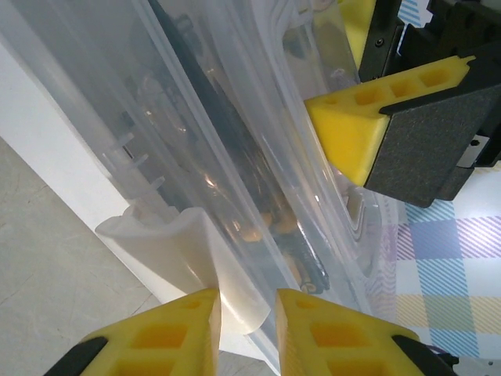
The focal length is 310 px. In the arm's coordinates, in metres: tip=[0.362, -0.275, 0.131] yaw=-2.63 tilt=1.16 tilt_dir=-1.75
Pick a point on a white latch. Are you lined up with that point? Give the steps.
White latch: pixel (176, 247)
Spot straight below the gripper: (238, 305)
Error right in the image ≈ -0.022 m
Error up in the image ≈ 0.016 m
Image right, in the arm's axes = (cos(yaw), sin(yaw)) = (cos(-2.63), sin(-2.63)) = (-0.872, -0.490)
Image up, in the arm's axes = (-sin(yaw), cos(yaw)) = (0.490, -0.872)
Move = error right × image right + error up × image up = -0.022 × (-0.872, -0.490) + 0.016 × (0.490, -0.872) = (0.027, -0.003) m
New position = tip + move = (0.362, -0.275) + (0.027, -0.003) = (0.389, -0.278) m
Length of the move = √(0.027² + (-0.003)²) = 0.027 m
Lined up (within 0.02 m)? 0.027 ≥ 0.02, so no
